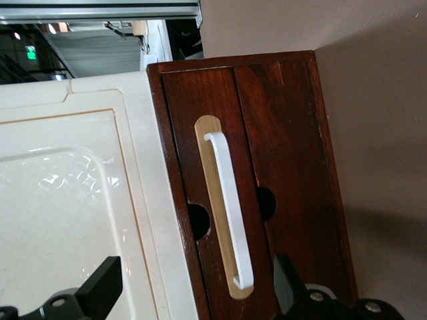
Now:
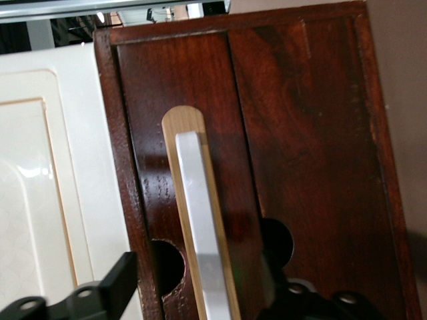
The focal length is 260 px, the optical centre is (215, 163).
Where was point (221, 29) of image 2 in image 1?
[229, 65]
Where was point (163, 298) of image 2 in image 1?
[197, 241]
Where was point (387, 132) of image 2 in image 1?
[328, 132]
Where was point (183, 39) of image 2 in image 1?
[206, 71]
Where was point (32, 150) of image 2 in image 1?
[107, 145]
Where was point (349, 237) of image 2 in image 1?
[309, 197]
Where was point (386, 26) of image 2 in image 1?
[326, 69]
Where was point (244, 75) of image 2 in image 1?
[244, 95]
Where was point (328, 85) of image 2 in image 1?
[294, 103]
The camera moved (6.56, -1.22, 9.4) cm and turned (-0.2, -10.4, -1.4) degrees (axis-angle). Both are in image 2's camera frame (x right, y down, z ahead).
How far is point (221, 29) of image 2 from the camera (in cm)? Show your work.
In image 1: (229, 65)
Lens distortion: small
With the camera's turn undone = (229, 65) rotated by (0.2, 10.4, 1.4) degrees = (280, 62)
Disparity in x = 280 − 221 = 59 px
Pixels from centre = 280 − 215 = 65 px
Depth = (focal length × move right − pixels from centre × move ahead) ÷ disparity = (260 × 6.56 − 65 × 9.4) ÷ 59 = (1705.6 − 611) ÷ 59 = 1094.6 ÷ 59 = 18.6 cm
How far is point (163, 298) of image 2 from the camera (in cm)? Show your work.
In image 1: (197, 241)
Lens distortion: small
With the camera's turn undone = (197, 241) rotated by (0.2, 10.4, 1.4) degrees = (242, 240)
Disparity in x = 242 − 163 = 79 px
Pixels from centre = 242 − 215 = 27 px
Depth = (focal length × move right − pixels from centre × move ahead) ÷ disparity = (260 × 6.56 − 27 × 9.4) ÷ 79 = (1705.6 − 253.8) ÷ 79 = 1451.8 ÷ 79 = 18.4 cm
